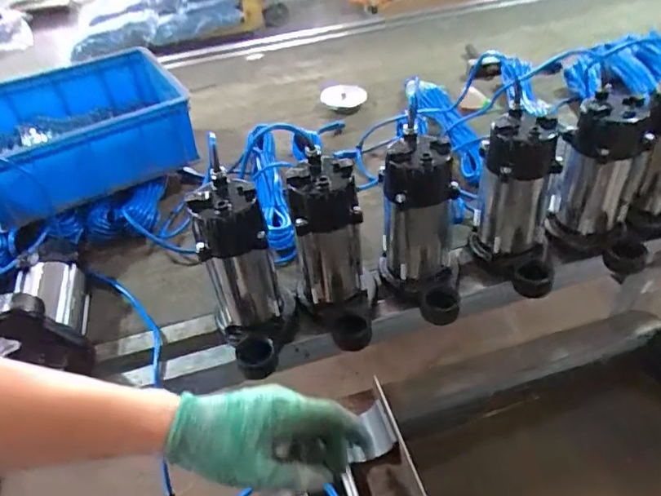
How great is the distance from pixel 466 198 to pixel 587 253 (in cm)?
22.0

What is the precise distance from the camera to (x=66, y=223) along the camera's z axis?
95.0 cm

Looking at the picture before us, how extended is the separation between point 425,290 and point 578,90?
80.4 cm

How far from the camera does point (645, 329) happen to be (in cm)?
72.9

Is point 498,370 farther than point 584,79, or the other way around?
point 584,79

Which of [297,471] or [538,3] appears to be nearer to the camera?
[297,471]

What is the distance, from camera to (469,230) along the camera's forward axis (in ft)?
2.812

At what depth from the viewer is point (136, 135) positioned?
1.017 m

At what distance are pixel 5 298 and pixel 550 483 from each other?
0.777 m

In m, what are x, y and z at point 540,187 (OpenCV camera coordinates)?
(0.304, -0.088, 0.737)

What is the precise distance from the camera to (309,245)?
70.0cm

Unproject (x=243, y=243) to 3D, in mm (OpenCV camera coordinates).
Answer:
(-107, -6, 627)

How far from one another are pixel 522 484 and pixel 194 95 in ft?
3.844

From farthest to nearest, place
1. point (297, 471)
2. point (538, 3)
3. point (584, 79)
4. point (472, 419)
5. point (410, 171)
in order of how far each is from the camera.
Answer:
1. point (538, 3)
2. point (584, 79)
3. point (472, 419)
4. point (410, 171)
5. point (297, 471)

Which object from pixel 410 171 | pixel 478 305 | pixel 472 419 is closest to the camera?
pixel 410 171

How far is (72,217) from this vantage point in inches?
37.35

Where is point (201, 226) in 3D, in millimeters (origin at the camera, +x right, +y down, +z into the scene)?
(-159, -27, 630)

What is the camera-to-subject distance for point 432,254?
2.550 ft

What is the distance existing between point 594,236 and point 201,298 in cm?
66.2

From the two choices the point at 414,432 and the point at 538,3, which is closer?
the point at 414,432

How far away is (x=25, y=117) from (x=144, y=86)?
0.851 feet

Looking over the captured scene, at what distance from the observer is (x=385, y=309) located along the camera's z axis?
785 mm

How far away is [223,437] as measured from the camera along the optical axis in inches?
15.75
